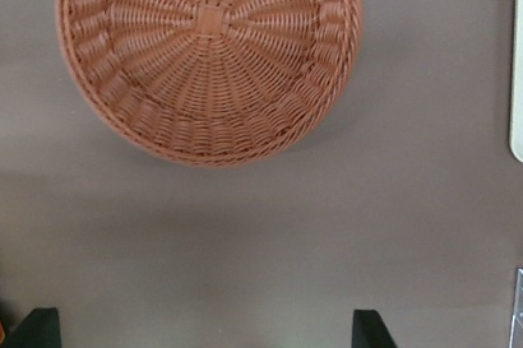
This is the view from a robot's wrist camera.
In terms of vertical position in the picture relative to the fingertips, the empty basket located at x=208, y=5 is further up.
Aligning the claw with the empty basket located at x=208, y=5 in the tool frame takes 3 centimeters left and 15 centimeters up.
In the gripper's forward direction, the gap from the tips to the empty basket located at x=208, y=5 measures 37 centimeters.
